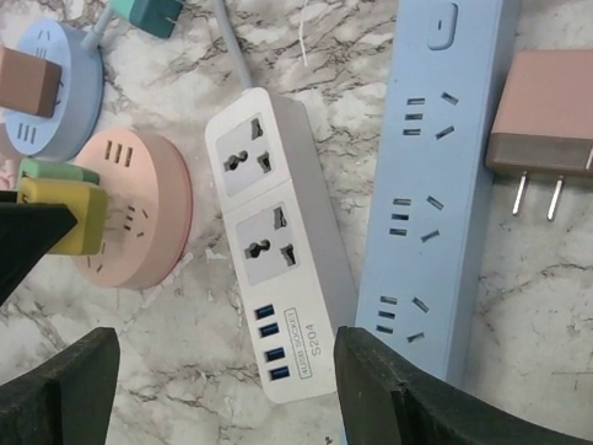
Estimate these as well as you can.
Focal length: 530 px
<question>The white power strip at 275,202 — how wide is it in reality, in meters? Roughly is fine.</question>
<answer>The breadth of the white power strip at 275,202 is about 0.06 meters.</answer>
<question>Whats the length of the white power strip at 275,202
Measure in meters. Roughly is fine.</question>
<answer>End to end, the white power strip at 275,202 spans about 0.16 meters.</answer>
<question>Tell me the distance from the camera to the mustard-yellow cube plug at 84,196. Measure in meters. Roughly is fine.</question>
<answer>The estimated depth of the mustard-yellow cube plug at 84,196 from the camera is 0.30 meters.</answer>
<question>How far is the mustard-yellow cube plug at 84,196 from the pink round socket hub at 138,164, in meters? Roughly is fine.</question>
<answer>The real-world distance between the mustard-yellow cube plug at 84,196 and the pink round socket hub at 138,164 is approximately 0.05 meters.</answer>
